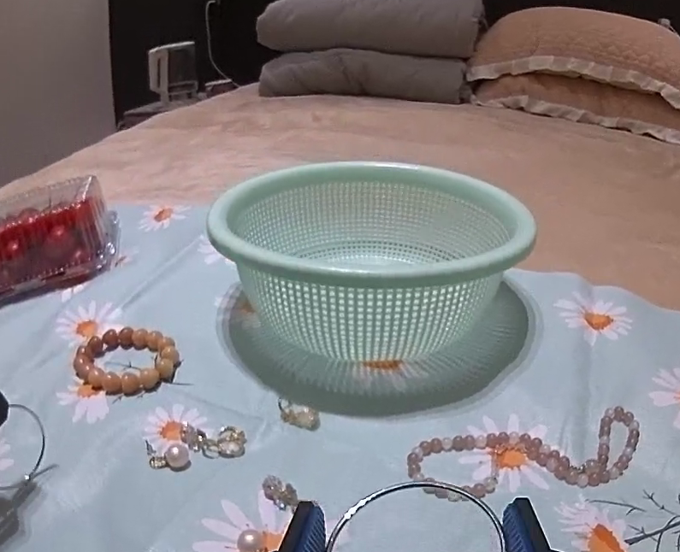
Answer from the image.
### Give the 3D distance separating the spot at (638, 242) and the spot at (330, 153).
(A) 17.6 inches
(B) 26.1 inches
(A) 17.6 inches

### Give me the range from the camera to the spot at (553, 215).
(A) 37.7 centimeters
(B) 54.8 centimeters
(B) 54.8 centimeters

